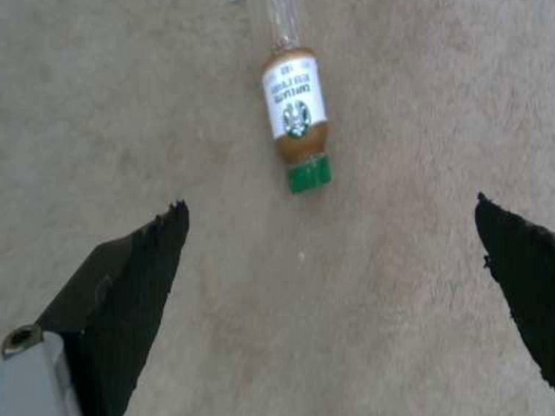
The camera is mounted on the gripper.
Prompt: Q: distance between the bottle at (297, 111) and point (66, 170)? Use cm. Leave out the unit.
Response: 20.5

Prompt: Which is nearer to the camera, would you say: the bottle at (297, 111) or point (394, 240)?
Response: bottle at (297, 111)

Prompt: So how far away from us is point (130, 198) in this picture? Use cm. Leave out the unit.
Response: 32.8

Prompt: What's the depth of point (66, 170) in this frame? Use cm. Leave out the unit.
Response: 32.3

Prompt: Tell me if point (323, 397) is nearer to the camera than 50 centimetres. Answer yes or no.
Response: Yes

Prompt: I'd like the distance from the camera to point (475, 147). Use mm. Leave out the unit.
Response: 375

